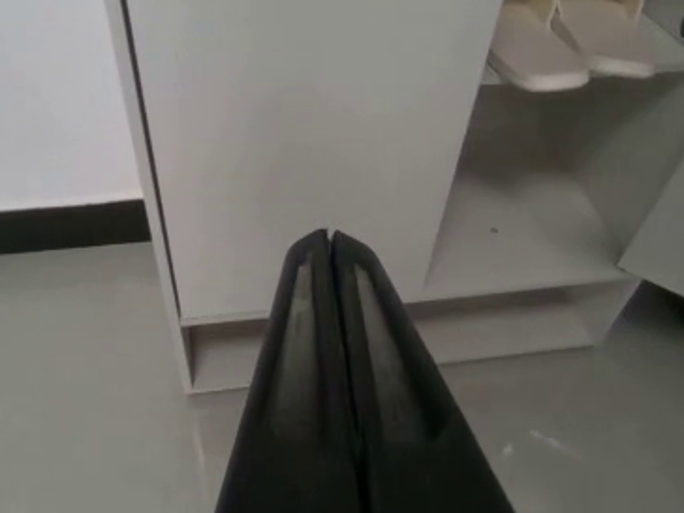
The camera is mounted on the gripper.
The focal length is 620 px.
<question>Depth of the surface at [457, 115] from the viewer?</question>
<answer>Roughly 42.6 cm.</answer>
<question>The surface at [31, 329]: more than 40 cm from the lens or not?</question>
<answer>Yep.</answer>
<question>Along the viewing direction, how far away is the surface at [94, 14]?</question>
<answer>54.9 cm.</answer>
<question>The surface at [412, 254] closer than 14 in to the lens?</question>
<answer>Nope.</answer>
